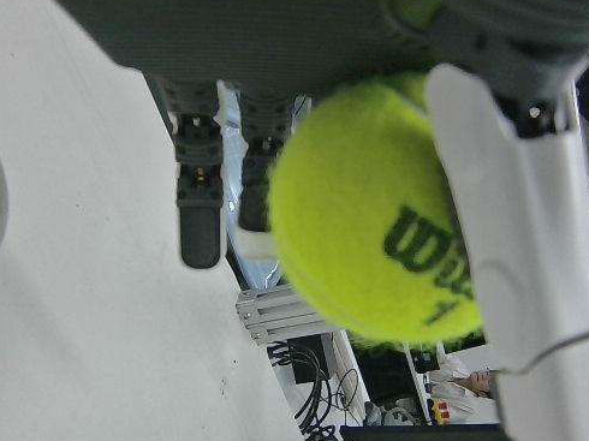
Can you estimate how far the spot at pixel x=125, y=18 is from the tennis ball at x=376, y=216, in mm?
51

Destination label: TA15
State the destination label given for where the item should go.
TA15

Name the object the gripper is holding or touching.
a tennis ball

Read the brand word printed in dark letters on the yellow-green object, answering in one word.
Wilson

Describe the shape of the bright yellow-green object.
round, like a sphere

Judging by depth only, is the spot at pixel x=201, y=403 nearer to the viewer than the tennis ball at x=376, y=216? True or false?
False

